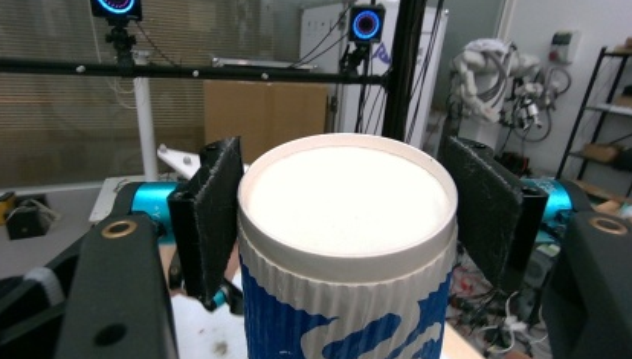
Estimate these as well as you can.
Measured from the camera, point column 606, row 136 is 274 centimeters away.
Depth-wise, point column 568, row 119 exceeds point column 328, row 301 by 281 centimeters.
Judging by eye, point column 542, row 265 is 143 centimeters from the camera.
Looking through the camera, point column 32, row 28 is about 178 centimeters away.
The camera is separated from point column 8, row 185 by 214 centimeters.
